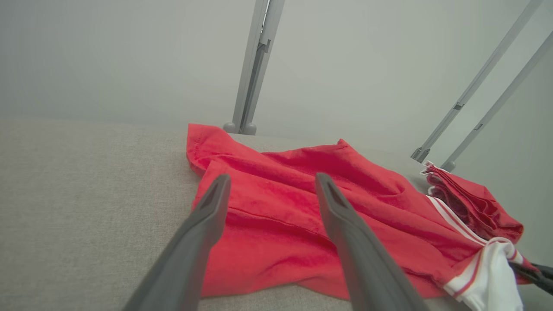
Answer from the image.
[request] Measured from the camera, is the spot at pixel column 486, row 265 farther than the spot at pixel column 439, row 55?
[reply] no
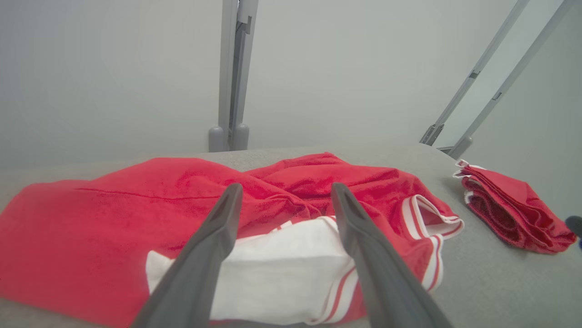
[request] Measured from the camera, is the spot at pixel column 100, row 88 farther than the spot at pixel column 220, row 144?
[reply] no
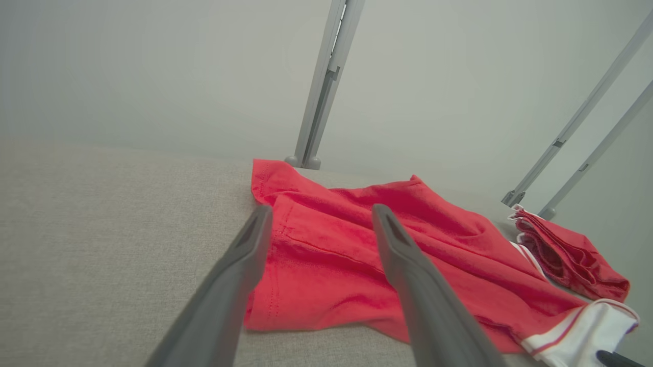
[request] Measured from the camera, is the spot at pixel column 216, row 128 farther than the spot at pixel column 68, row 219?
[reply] yes
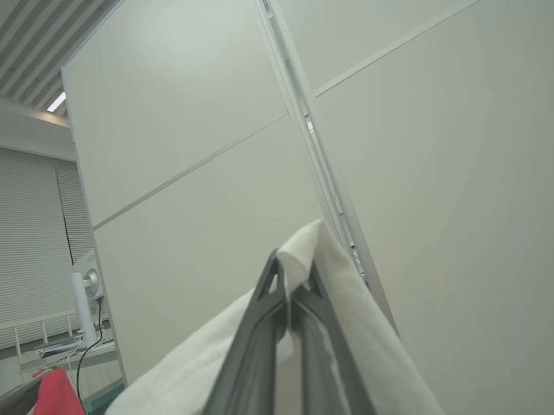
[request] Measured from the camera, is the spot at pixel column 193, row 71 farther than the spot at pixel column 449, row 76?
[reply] yes
